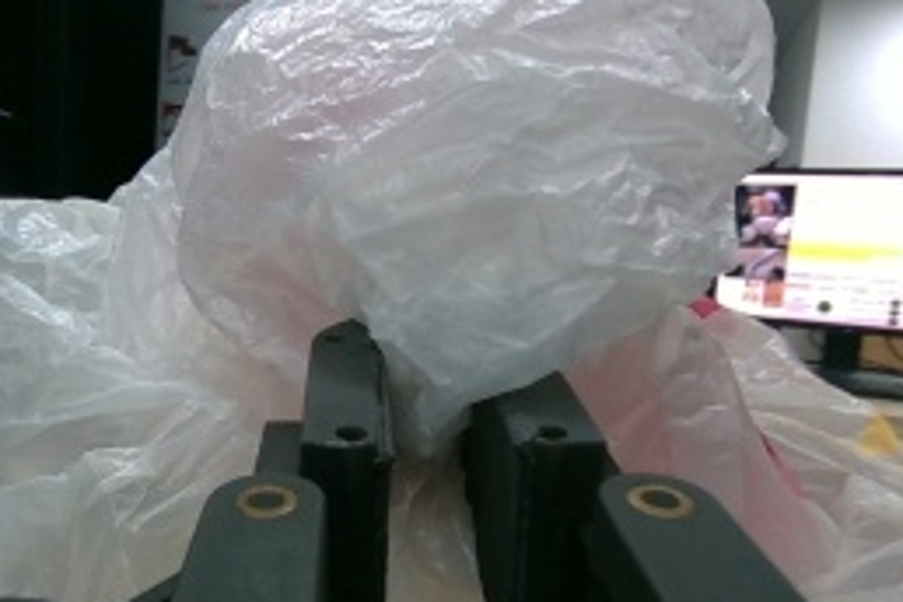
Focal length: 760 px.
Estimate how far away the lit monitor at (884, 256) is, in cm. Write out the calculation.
Actual size ≈ 33.3 cm
Edges: (883, 335), (886, 174)
Size in pixels = √((886 − 883)² + (335 − 174)²) = 161 px
Distance = focal length × actual size / size in pixels = 760 × 33.3 / 161 = 157.2 cm
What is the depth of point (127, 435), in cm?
17.0
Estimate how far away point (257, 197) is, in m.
0.136
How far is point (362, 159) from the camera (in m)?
0.117
